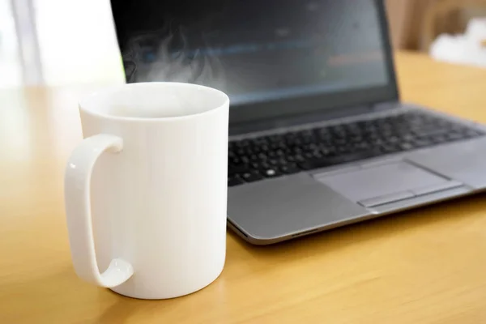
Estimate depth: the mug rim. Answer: Roughly 0.385 m.
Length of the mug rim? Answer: Maybe 0.082 m.
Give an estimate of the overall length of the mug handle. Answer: Somewhere around 0.074 m.
